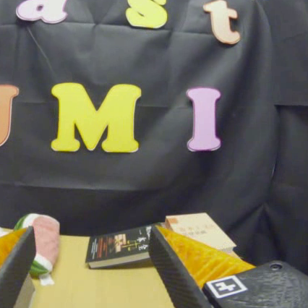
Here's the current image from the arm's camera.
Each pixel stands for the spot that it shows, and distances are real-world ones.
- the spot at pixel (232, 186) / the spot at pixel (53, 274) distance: 0.863 m
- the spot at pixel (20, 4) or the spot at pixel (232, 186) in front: the spot at pixel (20, 4)
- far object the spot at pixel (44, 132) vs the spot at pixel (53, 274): the spot at pixel (44, 132)
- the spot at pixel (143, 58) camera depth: 0.886 m
